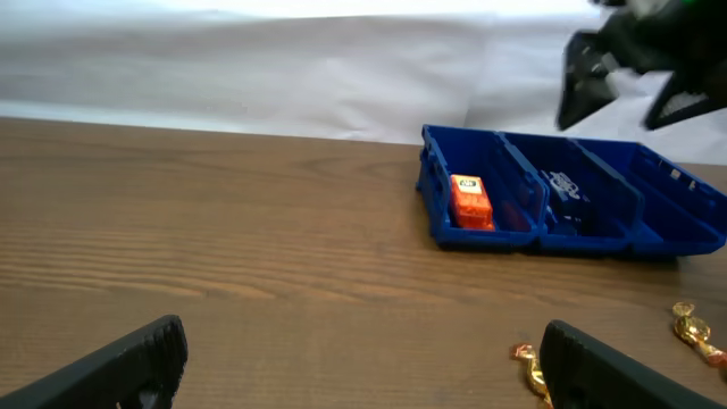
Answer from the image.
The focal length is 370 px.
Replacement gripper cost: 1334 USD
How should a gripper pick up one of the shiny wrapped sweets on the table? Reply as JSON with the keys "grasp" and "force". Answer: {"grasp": "close the fingers around the thick middle part", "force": "gentle"}
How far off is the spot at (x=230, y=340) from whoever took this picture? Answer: 0.280m.
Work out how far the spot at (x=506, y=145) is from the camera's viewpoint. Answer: 0.435m.
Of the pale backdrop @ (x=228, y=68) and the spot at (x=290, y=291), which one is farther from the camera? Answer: The pale backdrop @ (x=228, y=68).
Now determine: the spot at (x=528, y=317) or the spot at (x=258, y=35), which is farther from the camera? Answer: The spot at (x=258, y=35).
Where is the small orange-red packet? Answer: In the left section of the blue bin
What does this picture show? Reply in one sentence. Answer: A gripper's dark fingertips reach over a wooden table holding gold-wrapped sweets and a blue three-section bin with packets inside, while another blurry dark gripper hovers at the upper right.
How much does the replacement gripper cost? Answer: The replacement gripper costs 1334 USD.
